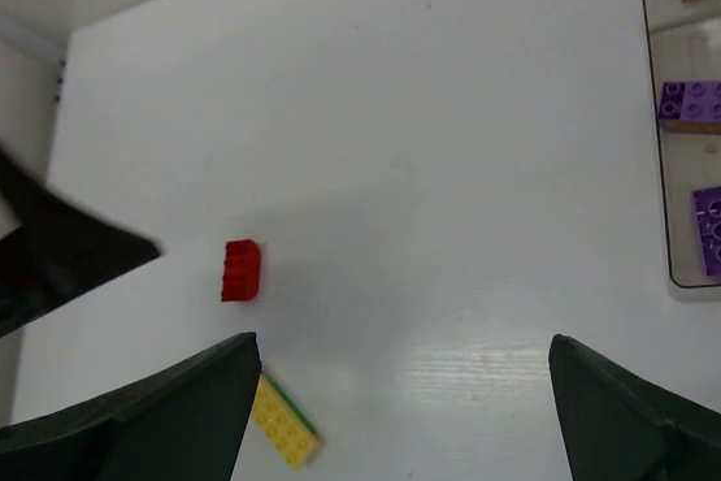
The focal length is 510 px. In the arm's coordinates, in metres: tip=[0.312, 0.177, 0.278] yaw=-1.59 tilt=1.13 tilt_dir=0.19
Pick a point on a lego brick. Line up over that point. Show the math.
Lego brick: pixel (720, 213)
Going straight down, the gripper lands at: (560, 375)
Error right in the picture ≈ 0.118 m
Error up in the picture ≈ 0.109 m
Picture right, in the arm's axes = (cos(yaw), sin(yaw)) = (cos(-1.59), sin(-1.59)) = (-0.019, -1.000)
Picture up, in the arm's axes = (-sin(yaw), cos(yaw)) = (1.000, -0.019)
Move = error right × picture right + error up × picture up = 0.118 × (-0.019, -1.000) + 0.109 × (1.000, -0.019) = (0.107, -0.120) m
Goal = tip + move = (0.312, 0.177) + (0.107, -0.120) = (0.419, 0.057) m
Length of the move = √(0.107² + (-0.120)²) = 0.161 m
Lined up already (within 0.02 m)? 0.161 ≥ 0.02, so no
